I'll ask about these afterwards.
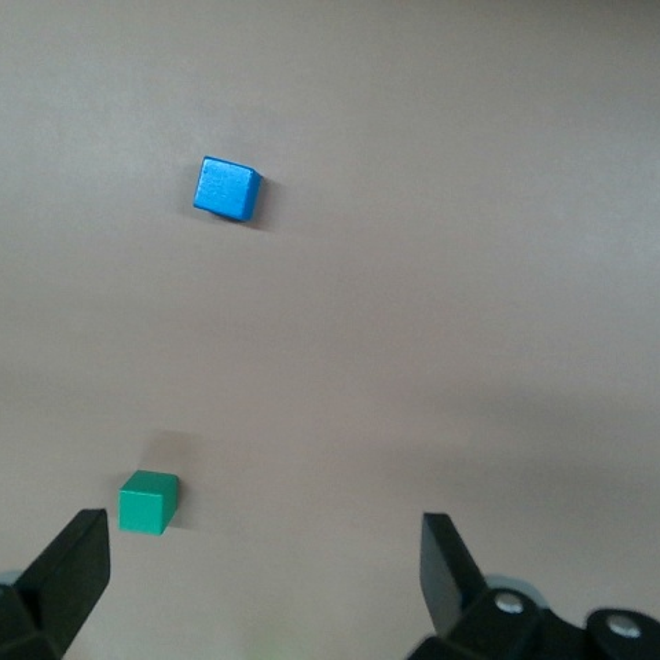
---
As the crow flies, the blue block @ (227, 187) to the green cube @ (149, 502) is 0.340 metres.
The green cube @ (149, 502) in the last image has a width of 0.065 metres.
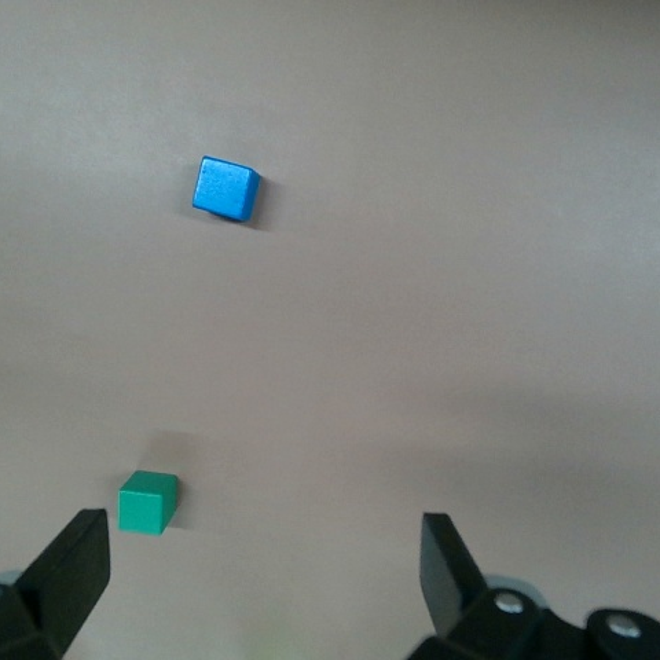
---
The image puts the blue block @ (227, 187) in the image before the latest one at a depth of 0.504 metres.
